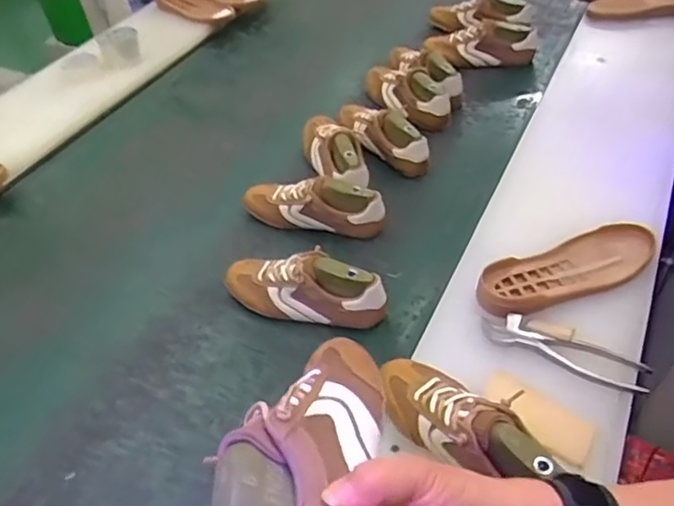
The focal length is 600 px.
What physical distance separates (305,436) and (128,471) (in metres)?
0.441

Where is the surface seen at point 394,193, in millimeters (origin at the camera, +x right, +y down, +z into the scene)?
(102, -104, 1053)

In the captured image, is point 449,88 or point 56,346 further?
point 449,88

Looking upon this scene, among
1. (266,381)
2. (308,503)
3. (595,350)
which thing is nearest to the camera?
(308,503)

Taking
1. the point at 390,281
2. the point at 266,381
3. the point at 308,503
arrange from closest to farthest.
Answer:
the point at 308,503 < the point at 266,381 < the point at 390,281

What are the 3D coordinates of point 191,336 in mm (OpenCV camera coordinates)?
(-208, 120, 856)

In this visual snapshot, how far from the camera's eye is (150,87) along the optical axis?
1390mm

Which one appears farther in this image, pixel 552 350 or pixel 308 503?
pixel 552 350

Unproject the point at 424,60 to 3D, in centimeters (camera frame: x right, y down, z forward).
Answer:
(18.3, -40.4, 125.9)

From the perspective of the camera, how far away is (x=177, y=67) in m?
1.444

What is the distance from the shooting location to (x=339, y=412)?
0.399 metres

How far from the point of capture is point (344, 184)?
0.941m

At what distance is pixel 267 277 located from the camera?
2.839ft

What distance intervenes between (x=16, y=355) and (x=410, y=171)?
2.269 ft

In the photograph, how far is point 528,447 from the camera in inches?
21.57

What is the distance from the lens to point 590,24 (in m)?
1.291

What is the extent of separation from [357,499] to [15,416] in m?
0.617

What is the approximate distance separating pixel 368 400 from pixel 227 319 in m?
0.496

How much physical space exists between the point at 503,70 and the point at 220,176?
67.0 cm

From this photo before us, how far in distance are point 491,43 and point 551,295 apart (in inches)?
30.23

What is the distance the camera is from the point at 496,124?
117.2cm

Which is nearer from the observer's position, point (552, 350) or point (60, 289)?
point (552, 350)

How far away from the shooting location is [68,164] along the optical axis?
1161 mm
